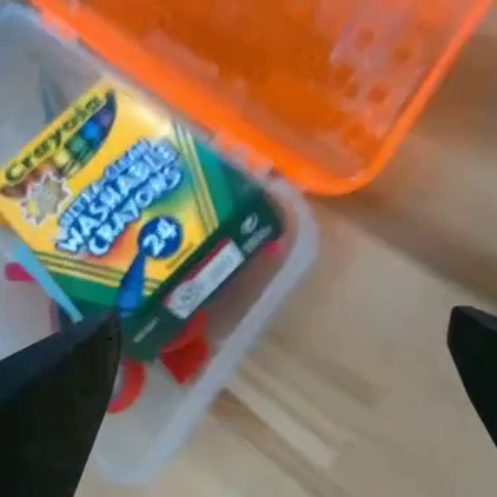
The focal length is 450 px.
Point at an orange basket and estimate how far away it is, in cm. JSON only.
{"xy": [305, 76], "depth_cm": 19.0}
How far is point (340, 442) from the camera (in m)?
0.173
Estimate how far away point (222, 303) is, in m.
0.195
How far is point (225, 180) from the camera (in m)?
0.158
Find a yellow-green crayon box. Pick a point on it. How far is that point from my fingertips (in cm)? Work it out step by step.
Where the fingertips would meet: pixel (290, 326), depth ≈ 10.9 cm
Yellow-green crayon box: pixel (140, 218), depth ≈ 15.6 cm
Forward = object depth − fingertip depth = 15.6 − 10.9 = 4.7 cm
Right of the fingertips ≈ -4.8 cm
Down from the fingertips ≈ -2.9 cm
Distance = √(forward² + right² + down²) = √(4.7² + (-4.8)² + (-2.9)²) = 7.3 cm
